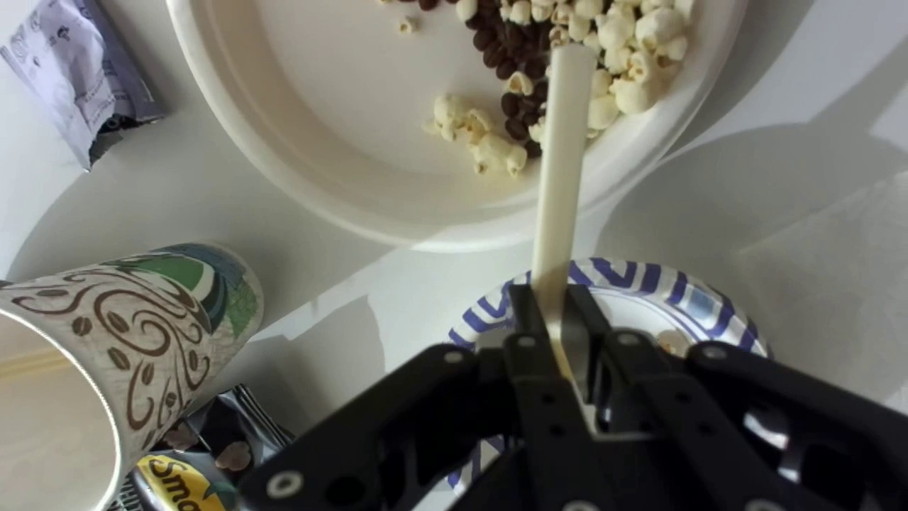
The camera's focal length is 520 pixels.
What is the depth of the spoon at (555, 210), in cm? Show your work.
Physical size ≈ 1.2 cm
Endpoints: (537, 210), (577, 212)
Size in pixels = √((577 - 537)² + (212 - 210)²) = 40 px
Distance = focal length · physical size / size in pixels = 520 · 1.2 / 40 = 15.6 cm
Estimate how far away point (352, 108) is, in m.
0.24
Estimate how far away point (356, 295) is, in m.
0.27
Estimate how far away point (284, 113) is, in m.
0.24
